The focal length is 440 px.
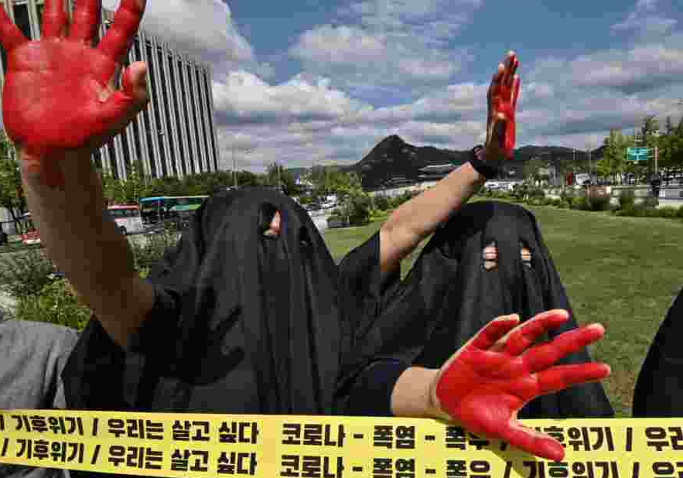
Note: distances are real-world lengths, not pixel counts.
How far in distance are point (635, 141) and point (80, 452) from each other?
2568 inches

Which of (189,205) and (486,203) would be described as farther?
(189,205)

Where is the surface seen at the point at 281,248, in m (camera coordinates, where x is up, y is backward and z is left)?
(-0.04, -1.95, 0.26)

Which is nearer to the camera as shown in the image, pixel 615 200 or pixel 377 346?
pixel 377 346

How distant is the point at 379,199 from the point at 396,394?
4332 centimetres

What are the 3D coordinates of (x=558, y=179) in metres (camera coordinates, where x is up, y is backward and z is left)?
(10.73, -76.54, -38.80)

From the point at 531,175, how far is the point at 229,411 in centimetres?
8179

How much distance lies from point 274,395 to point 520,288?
3.73 feet

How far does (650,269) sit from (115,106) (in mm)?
10855

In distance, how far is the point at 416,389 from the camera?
4.72 ft

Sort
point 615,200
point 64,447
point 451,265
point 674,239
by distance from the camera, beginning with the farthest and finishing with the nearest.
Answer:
point 615,200
point 674,239
point 451,265
point 64,447

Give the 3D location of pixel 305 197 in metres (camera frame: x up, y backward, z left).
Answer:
(6.84, -72.38, 5.78)

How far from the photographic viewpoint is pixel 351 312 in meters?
2.03

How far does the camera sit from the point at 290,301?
6.18 ft

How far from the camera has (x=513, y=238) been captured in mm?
1907

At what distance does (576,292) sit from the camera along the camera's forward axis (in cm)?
801

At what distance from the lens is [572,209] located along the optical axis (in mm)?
28887

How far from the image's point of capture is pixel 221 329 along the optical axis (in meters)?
1.77

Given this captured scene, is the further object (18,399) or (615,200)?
(615,200)

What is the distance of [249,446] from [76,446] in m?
0.68

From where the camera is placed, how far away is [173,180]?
2652 inches

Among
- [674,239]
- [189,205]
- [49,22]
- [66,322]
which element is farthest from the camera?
[189,205]

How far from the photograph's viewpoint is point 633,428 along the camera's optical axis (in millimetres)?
1384
